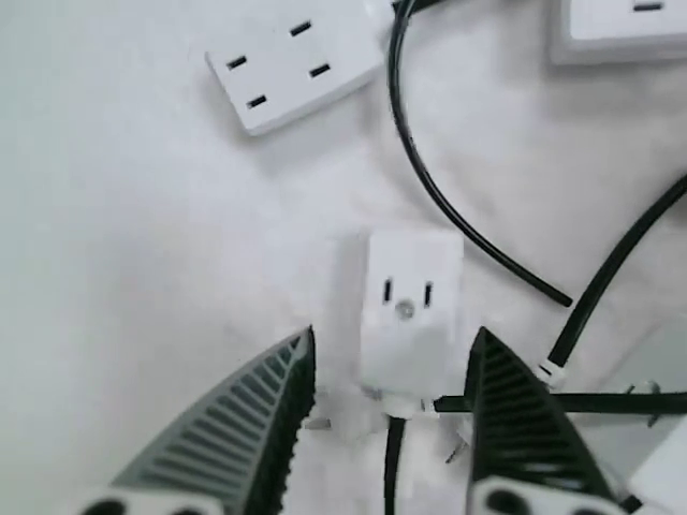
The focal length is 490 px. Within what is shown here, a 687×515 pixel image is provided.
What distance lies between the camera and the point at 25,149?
0.532ft

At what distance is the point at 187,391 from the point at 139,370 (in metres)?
0.02

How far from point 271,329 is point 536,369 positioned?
0.275 feet

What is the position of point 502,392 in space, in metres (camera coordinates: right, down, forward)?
(0.037, 0.030, 0.105)

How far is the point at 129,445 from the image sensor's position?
18.5cm

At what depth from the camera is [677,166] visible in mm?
130

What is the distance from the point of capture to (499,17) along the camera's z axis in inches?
5.05

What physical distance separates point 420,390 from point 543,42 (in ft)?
0.33

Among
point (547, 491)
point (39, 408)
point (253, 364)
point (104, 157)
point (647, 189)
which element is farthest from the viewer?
point (39, 408)

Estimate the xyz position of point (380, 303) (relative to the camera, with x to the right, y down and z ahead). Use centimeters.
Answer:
(1.4, 1.5, 14.0)

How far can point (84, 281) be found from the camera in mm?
170

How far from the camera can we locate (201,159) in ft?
0.50

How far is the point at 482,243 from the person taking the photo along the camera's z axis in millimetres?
141

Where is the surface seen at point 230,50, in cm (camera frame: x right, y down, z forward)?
(-2.9, -5.8, 14.1)

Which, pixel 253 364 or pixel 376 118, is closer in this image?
pixel 253 364

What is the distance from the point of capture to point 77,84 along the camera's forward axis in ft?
0.50

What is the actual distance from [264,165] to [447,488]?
0.397ft

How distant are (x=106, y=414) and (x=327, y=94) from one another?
0.464 ft

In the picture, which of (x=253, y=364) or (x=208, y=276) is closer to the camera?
(x=253, y=364)

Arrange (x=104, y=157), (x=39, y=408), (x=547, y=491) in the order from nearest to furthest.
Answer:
(x=547, y=491) → (x=104, y=157) → (x=39, y=408)

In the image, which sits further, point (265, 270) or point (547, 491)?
point (265, 270)

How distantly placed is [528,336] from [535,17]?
0.290 feet

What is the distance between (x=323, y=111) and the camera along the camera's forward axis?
14.1 centimetres
